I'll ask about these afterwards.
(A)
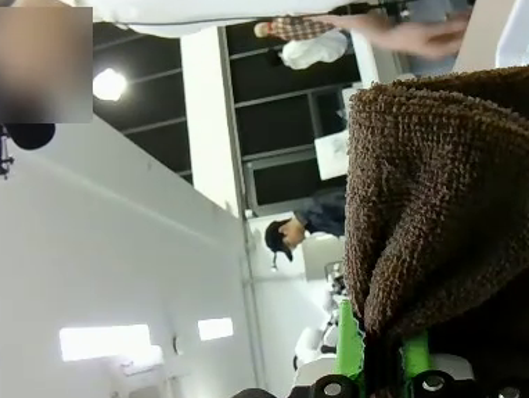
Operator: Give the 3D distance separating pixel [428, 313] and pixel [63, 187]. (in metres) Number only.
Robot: 2.82
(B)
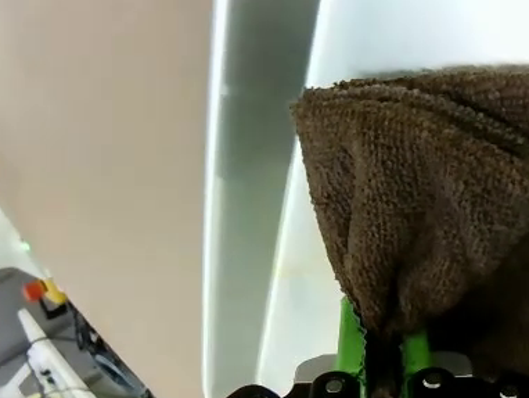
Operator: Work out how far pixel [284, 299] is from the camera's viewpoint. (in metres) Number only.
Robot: 0.20
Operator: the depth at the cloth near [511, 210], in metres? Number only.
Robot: 0.09
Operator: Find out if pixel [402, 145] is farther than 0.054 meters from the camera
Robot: yes
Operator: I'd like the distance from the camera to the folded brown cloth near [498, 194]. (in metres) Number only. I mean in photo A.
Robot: 0.10
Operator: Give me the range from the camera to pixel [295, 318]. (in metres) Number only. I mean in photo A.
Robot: 5.28
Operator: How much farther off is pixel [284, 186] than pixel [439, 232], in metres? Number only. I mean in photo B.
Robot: 0.06
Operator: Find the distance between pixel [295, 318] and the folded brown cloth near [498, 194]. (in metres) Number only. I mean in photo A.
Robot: 5.34
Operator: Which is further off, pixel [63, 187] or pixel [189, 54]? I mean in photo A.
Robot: pixel [189, 54]
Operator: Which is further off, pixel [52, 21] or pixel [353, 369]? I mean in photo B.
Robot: pixel [52, 21]
